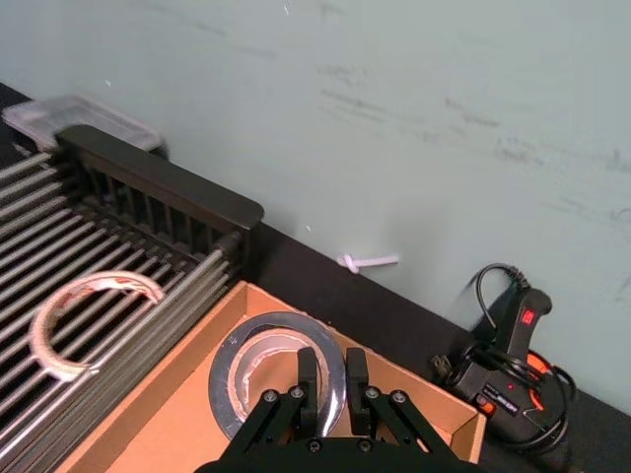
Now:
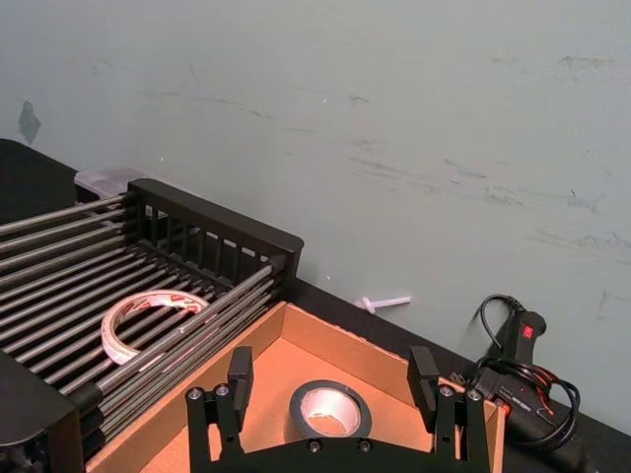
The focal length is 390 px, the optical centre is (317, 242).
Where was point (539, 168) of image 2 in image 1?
[573, 116]
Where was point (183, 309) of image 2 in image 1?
[133, 292]
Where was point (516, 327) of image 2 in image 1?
[515, 308]
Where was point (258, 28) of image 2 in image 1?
out of view
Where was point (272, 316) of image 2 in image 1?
[231, 302]
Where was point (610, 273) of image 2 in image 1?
out of view
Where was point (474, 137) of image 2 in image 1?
[485, 69]
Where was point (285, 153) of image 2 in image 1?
[242, 81]
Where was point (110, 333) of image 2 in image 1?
[41, 340]
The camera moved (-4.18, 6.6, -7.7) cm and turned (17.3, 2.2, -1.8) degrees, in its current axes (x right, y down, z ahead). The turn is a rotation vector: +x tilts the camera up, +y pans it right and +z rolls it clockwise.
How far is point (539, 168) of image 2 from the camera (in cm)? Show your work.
In image 1: (573, 116)
Lens distortion: small
Without the rotation = (573, 116) rotated by (-17.3, -2.2, 1.8) degrees = (543, 247)
Parallax in y = 247 - 168 = 79 px
Pixels from centre = 247 - 242 = 5 px
Depth = (focal length · move down - pixels from centre · move ahead) / parallax = (390 · 6.6 - 5 · (-7.7)) / 79 = (2574 - (-38.5)) / 79 = 2612.5 / 79 = 33.1 cm
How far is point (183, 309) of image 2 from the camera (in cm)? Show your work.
In image 1: (133, 292)
Lens distortion: small
Without the rotation = (133, 292) rotated by (-17.3, -2.2, 1.8) degrees = (93, 416)
Parallax in y = 416 - 309 = 107 px
Pixels from centre = 416 - 242 = 174 px
Depth = (focal length · move down - pixels from centre · move ahead) / parallax = (390 · 6.6 - 174 · (-7.7)) / 107 = (2574 - (-1339.8)) / 107 = 3913.8 / 107 = 36.6 cm
